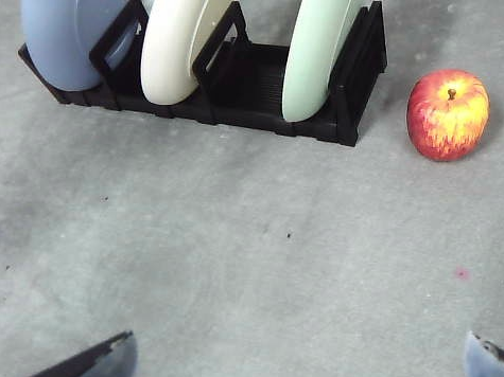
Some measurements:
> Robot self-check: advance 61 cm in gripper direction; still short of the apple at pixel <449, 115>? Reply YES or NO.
NO.
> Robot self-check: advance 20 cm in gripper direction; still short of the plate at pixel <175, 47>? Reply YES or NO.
YES.
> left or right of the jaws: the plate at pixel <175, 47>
Left.
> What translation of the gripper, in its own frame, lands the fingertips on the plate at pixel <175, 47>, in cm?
11.8 cm to the left / 8.8 cm up / 34.2 cm forward.
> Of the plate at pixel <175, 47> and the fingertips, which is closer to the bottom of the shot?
The fingertips.
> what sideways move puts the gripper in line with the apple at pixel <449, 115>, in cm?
11.5 cm to the right.
